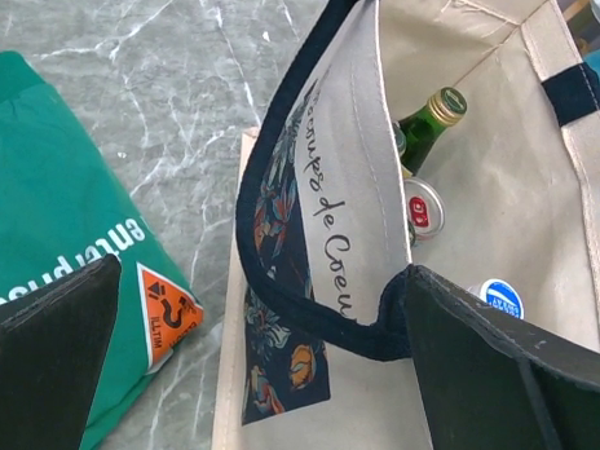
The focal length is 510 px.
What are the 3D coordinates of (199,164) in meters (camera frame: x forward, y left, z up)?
(0.481, 0.096, 0.058)

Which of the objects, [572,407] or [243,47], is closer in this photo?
[572,407]

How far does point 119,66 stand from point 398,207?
1.248 ft

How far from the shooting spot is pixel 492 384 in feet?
0.297

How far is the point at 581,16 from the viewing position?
0.749m

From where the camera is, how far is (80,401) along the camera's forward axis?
12.1 cm

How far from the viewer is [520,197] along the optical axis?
0.364 m

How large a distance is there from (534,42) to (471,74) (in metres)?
0.058

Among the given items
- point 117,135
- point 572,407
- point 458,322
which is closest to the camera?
point 572,407

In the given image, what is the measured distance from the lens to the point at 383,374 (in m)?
0.231

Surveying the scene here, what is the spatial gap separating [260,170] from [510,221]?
0.603ft

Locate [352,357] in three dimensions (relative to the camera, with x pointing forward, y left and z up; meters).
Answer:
(0.258, -0.026, -0.067)

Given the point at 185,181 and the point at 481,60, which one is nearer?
the point at 481,60

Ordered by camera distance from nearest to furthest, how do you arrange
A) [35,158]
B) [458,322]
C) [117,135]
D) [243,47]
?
[458,322]
[35,158]
[117,135]
[243,47]

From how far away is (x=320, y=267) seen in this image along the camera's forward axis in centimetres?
28.8

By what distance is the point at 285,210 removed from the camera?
336mm

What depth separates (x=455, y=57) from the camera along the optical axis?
0.404 metres

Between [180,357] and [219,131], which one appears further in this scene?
[219,131]

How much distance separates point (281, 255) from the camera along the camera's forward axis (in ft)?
1.097

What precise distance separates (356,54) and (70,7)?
0.369 meters

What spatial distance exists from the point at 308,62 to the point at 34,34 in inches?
12.05

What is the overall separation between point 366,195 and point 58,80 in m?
0.347

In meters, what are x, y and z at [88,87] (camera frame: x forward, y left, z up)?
(0.463, 0.198, 0.129)
